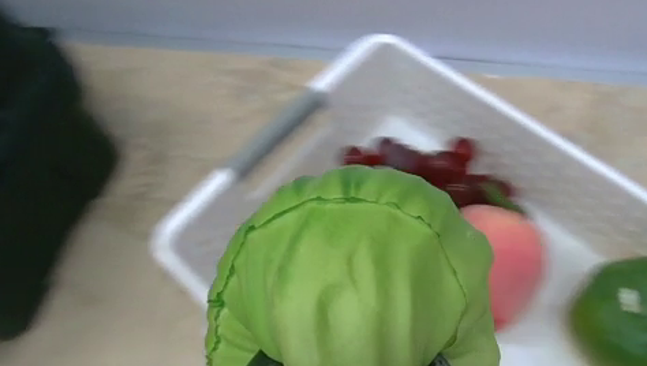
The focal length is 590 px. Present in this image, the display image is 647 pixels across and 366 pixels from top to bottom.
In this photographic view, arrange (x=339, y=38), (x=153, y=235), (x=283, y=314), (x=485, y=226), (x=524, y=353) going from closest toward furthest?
1. (x=283, y=314)
2. (x=485, y=226)
3. (x=524, y=353)
4. (x=153, y=235)
5. (x=339, y=38)

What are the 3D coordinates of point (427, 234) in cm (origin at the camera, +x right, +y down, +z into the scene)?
(2.3, 1.1, 12.7)

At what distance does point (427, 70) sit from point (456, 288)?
28.2 centimetres

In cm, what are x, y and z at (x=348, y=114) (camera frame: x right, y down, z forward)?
(1.9, -4.9, 42.4)

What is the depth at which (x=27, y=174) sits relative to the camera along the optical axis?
39.5 cm

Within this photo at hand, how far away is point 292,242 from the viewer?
0.125 metres

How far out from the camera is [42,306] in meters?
0.449

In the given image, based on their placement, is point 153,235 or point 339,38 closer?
point 153,235

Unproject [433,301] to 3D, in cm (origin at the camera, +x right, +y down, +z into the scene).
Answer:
(2.3, 2.5, 12.2)

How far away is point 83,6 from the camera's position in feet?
1.889

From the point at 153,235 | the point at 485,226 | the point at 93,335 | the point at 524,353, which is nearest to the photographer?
the point at 485,226

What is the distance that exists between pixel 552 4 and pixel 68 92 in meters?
0.344

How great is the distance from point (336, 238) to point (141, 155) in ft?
1.332

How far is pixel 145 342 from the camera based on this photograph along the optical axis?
42.0 centimetres

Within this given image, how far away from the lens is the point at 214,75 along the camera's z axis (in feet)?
1.719

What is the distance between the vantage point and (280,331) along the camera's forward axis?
0.383 ft

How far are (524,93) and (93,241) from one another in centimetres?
35.4

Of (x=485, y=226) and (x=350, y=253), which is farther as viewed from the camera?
(x=485, y=226)

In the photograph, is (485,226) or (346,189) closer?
(346,189)

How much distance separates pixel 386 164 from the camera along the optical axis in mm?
367

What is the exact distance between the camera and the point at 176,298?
0.431 metres

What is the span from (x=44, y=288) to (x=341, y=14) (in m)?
0.315
